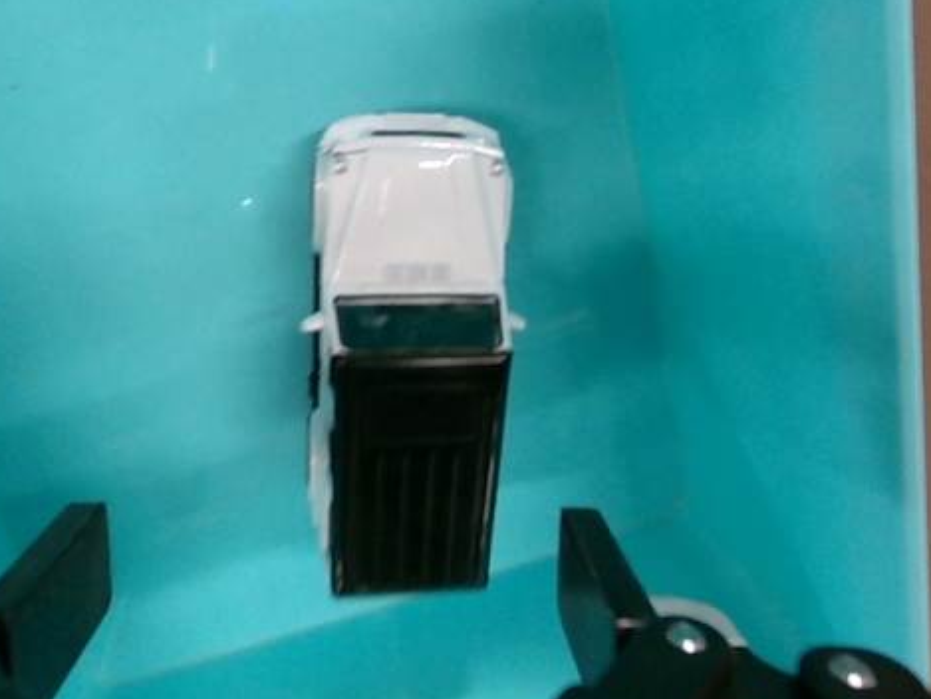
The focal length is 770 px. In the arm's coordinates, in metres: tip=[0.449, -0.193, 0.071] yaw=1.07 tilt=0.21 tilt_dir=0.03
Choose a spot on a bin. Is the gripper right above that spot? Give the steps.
Bin: pixel (72, 12)
Going straight down, the gripper lands at: (336, 467)
Gap right in the picture ≈ -0.062 m
Gap up in the picture ≈ 0.105 m
Picture right, in the arm's axes = (cos(yaw), sin(yaw)) = (cos(1.07), sin(1.07)) = (0.480, 0.877)
Picture up, in the arm's axes = (-sin(yaw), cos(yaw)) = (-0.877, 0.480)
Move = gap right × picture right + gap up × picture up = -0.062 × (0.480, 0.877) + 0.105 × (-0.877, 0.480) = (-0.122, -0.004) m
Goal = tip + move = (0.449, -0.193) + (-0.122, -0.004) = (0.327, -0.197) m
Distance to move = √((-0.122)² + (-0.004)²) = 0.122 m
Lined up (within 0.02 m)? 0.122 ≥ 0.02, so no
